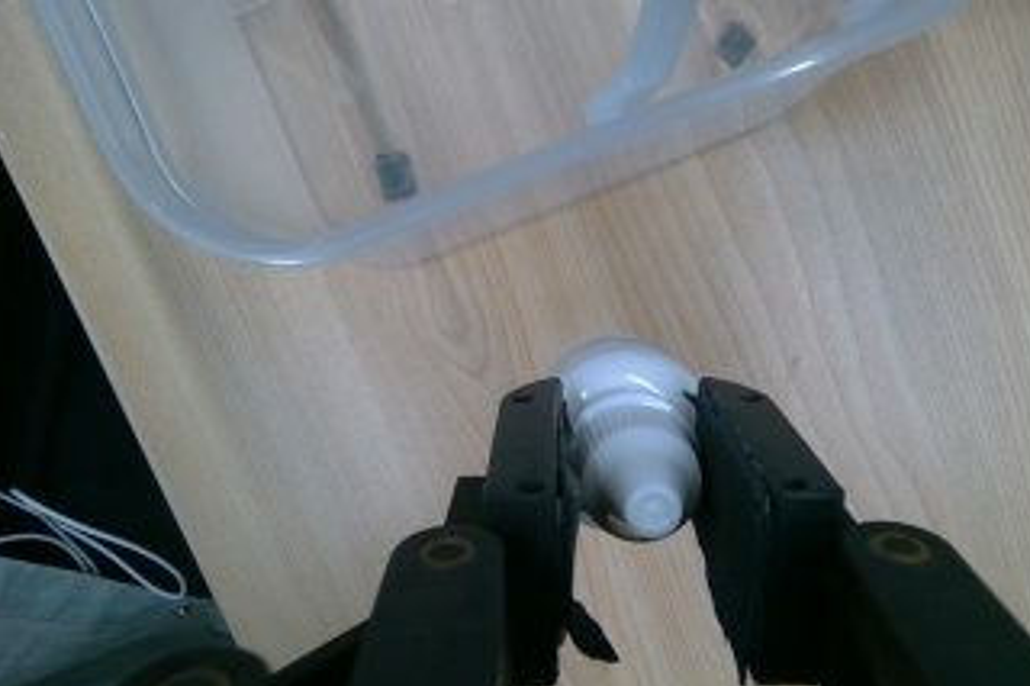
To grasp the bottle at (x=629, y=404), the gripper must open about 0.6 inches.
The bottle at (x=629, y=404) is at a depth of 4.0 inches.
